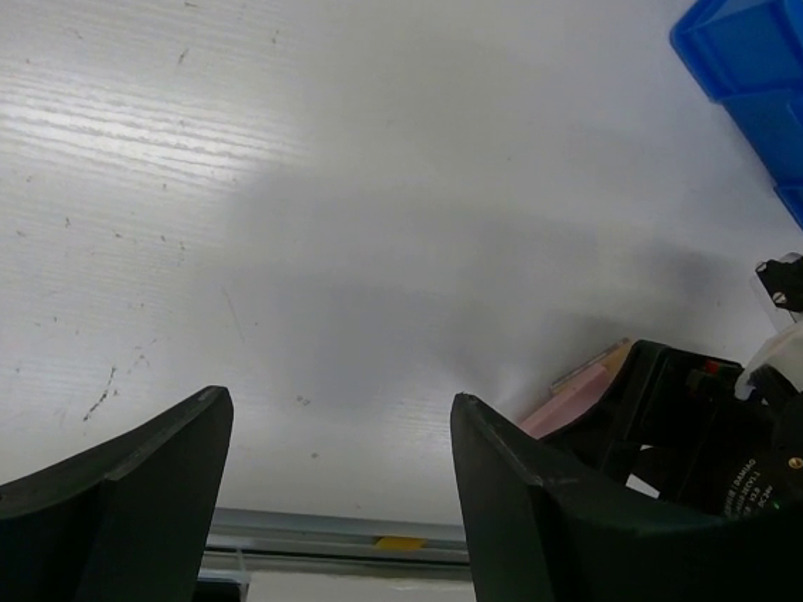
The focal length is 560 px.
Question: Say whether the blue compartmented plastic tray located at <745, 44> is less than 0.14 m from the pincer tips. (yes/no)
Answer: no

